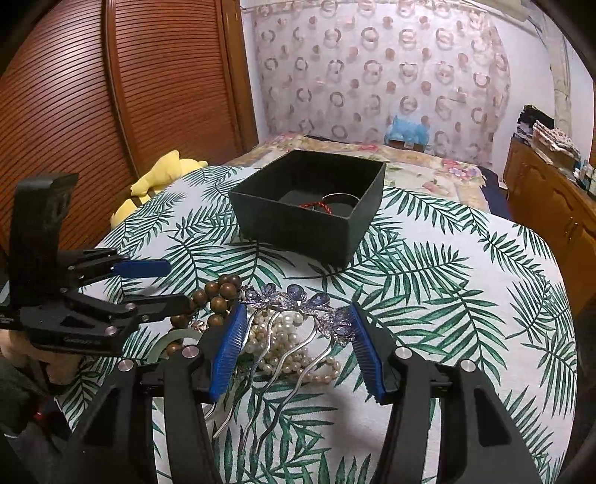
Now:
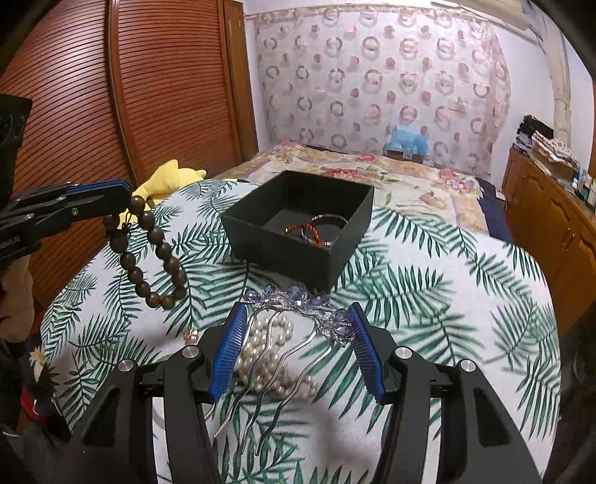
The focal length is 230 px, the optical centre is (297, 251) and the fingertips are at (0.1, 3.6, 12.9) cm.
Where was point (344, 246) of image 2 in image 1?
[359, 219]
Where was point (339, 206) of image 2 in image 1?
[349, 186]
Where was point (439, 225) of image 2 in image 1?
[450, 204]
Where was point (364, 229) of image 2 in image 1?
[376, 207]
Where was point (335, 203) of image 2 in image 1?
[345, 183]
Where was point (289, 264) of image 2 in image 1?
[303, 240]
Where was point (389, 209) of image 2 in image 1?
[399, 189]
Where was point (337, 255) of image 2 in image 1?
[354, 228]
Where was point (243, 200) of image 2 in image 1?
[252, 177]
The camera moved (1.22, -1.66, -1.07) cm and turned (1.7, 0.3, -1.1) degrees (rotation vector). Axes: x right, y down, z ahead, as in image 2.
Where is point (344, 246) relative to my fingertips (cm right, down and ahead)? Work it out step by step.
Same point in image 1: (359, 219)
Lens distortion: too large to triangulate
Depth ≈ 20.9 cm
Right of the camera = (x - centre x) · depth / focal length = (344 - 297) · 20.9 / 230 = 4.3 cm
Down from the camera = (y - centre y) · depth / focal length = (246 - 251) · 20.9 / 230 = -0.5 cm
Offset = (right, down, depth) - fingertips = (4.3, -0.5, 20.9) - (0.1, 3.6, 12.9) = (4.2, -4.1, 8.0) cm
Between the fingers? no
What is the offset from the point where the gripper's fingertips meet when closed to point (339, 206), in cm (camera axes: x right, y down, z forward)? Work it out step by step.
Same point in image 1: (349, 186)
Lens distortion: too large to triangulate
Depth ≈ 28.7 cm
Right of the camera ≈ 5.4 cm
Down from the camera ≈ -5.8 cm
Offset = (right, down, depth) - fingertips = (5.4, -5.8, 28.7) - (0.1, 3.6, 12.9) = (5.3, -9.4, 15.8) cm
Between the fingers? no
